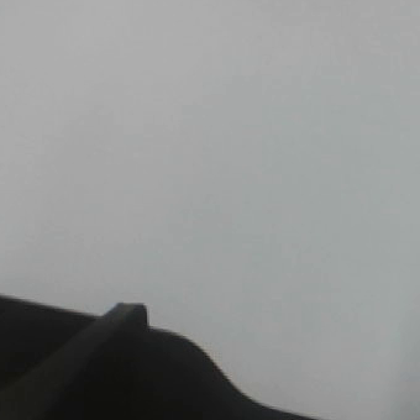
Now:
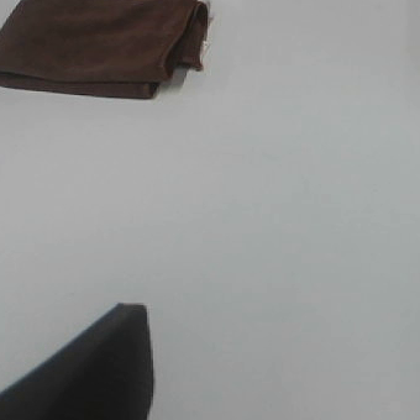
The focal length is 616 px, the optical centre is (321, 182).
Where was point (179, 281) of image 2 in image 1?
[211, 146]
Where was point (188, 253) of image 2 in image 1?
[221, 115]
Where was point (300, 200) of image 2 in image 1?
[349, 62]
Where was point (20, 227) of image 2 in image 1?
[40, 70]
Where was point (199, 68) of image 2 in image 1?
out of view
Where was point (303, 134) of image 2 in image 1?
out of view
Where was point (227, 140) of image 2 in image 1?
out of view
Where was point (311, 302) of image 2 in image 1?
[353, 182]
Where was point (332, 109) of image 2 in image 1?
out of view
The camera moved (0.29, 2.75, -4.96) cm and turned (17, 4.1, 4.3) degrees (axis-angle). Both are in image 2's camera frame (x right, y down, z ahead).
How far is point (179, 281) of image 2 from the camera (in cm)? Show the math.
In image 1: (211, 146)
Lens distortion: small
With the camera's turn undone = (211, 146) rotated by (-17, -4.1, -4.3) degrees = (165, 343)
Disparity in y = 343 − 281 = 62 px
Pixels from centre = 343 − 182 = 161 px
Depth = (focal length × move down − pixels from centre × move ahead) / disparity = (616 × 2.75 − 161 × (-4.96)) / 62 = (1694 − (-798.56)) / 62 = 2492.56 / 62 = 40.2 cm
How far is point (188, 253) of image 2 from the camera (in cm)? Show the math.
In image 1: (221, 115)
Lens distortion: small
With the camera's turn undone = (221, 115) rotated by (-17, -4.1, -4.3) degrees = (175, 309)
Disparity in y = 309 − 253 = 56 px
Pixels from centre = 309 − 182 = 127 px
Depth = (focal length × move down − pixels from centre × move ahead) / disparity = (616 × 2.75 − 127 × (-4.96)) / 56 = (1694 − (-629.92)) / 56 = 2323.92 / 56 = 41.5 cm
